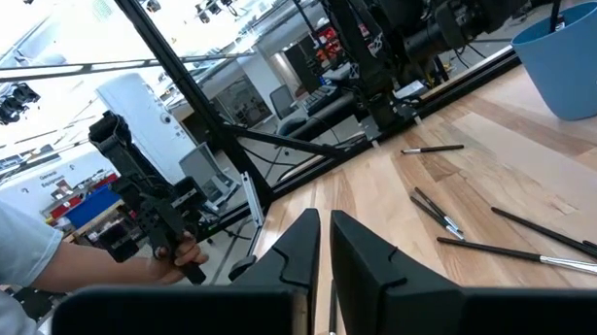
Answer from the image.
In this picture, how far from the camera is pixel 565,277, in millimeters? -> 249 mm
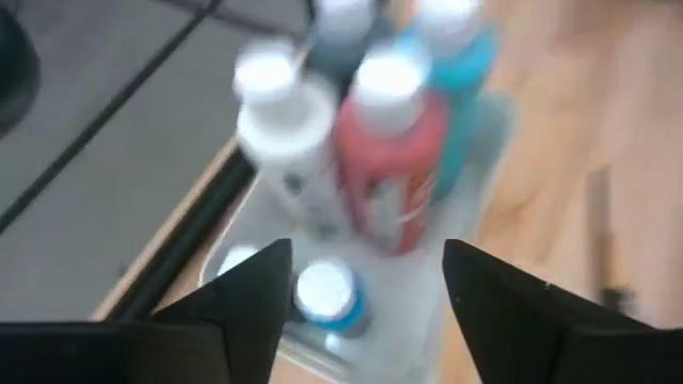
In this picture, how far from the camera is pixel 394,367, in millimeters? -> 235 mm
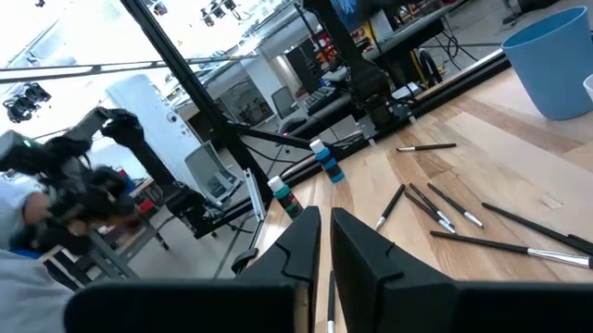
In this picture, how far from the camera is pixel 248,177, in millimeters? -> 807 mm
